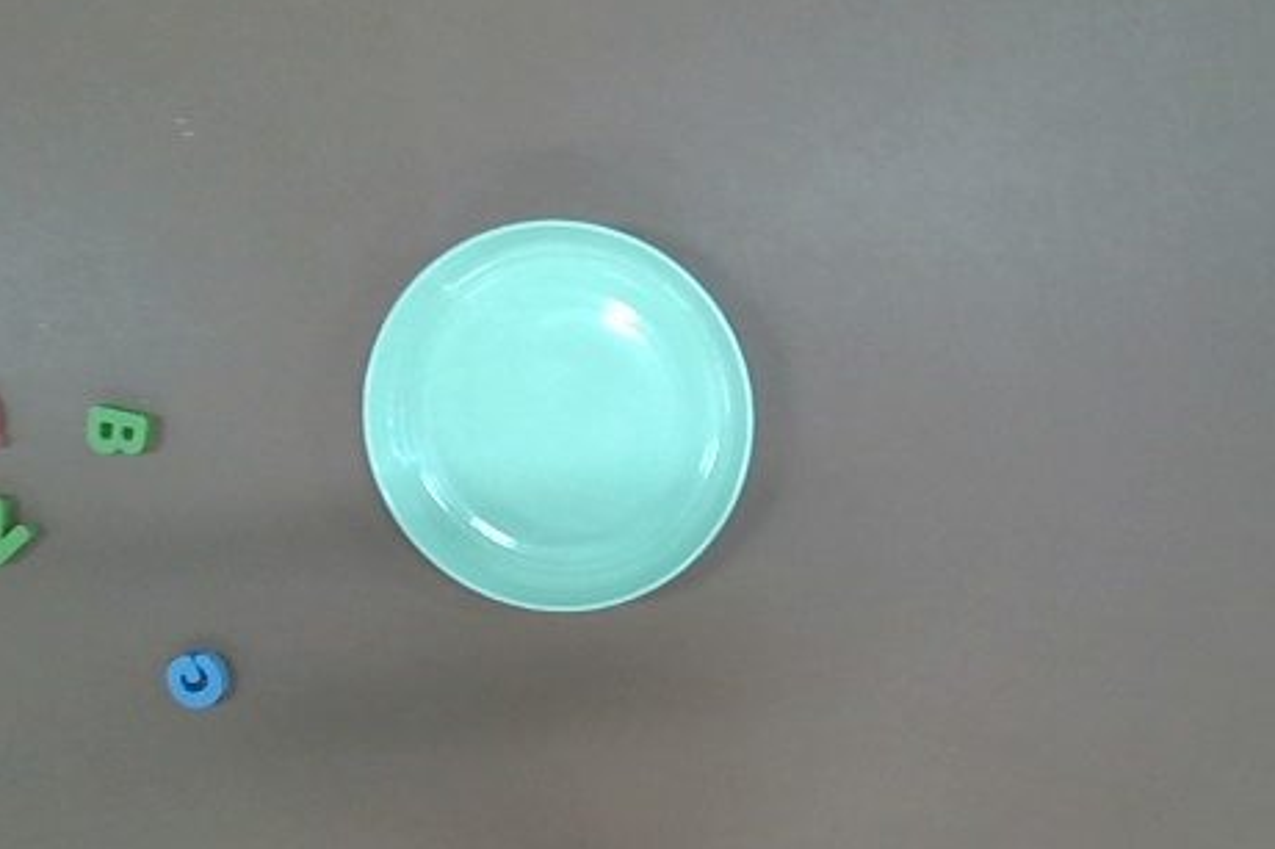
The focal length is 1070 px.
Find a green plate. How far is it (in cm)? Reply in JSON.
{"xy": [557, 416], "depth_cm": 56.5}
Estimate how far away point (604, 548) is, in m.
0.57
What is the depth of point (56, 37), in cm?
53.4
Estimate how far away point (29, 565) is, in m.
0.59
